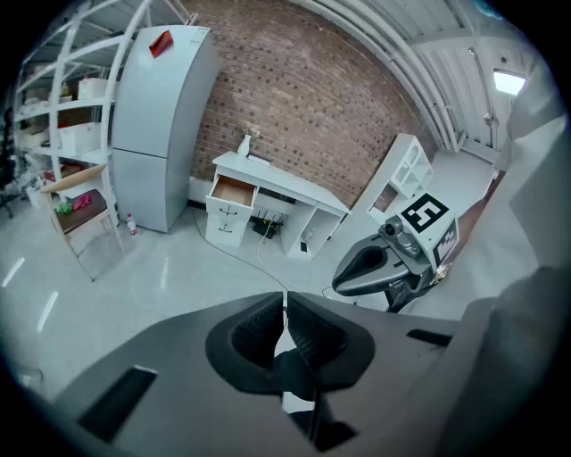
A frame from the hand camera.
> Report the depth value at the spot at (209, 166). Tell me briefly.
The spot at (209, 166) appears at a camera distance of 1.39 m.
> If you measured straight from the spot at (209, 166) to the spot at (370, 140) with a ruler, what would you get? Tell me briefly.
A string stretched from the spot at (209, 166) to the spot at (370, 140) would measure 2.20 m.
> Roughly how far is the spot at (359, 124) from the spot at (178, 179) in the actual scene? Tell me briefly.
The distance separating the spot at (359, 124) and the spot at (178, 179) is roughly 2.22 m.
